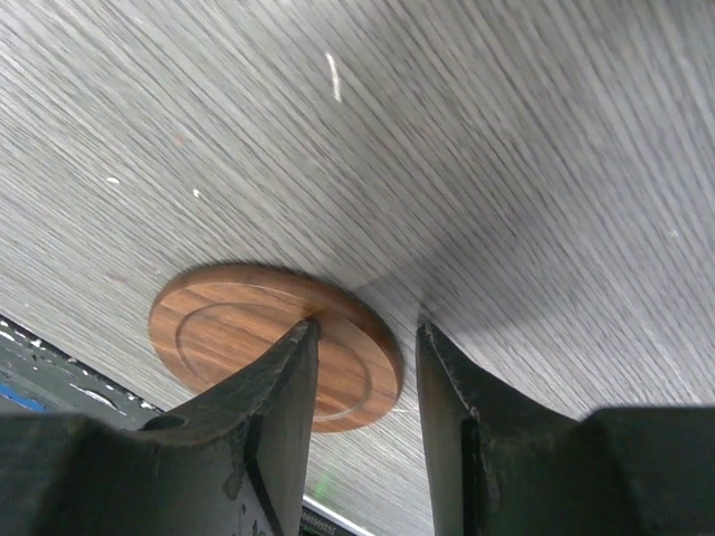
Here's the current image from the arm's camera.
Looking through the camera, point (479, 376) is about 3.8 inches away.
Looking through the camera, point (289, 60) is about 3.9 inches away.
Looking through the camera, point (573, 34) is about 3.3 inches away.
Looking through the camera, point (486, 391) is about 3.5 inches away.
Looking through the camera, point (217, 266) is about 5.8 inches away.
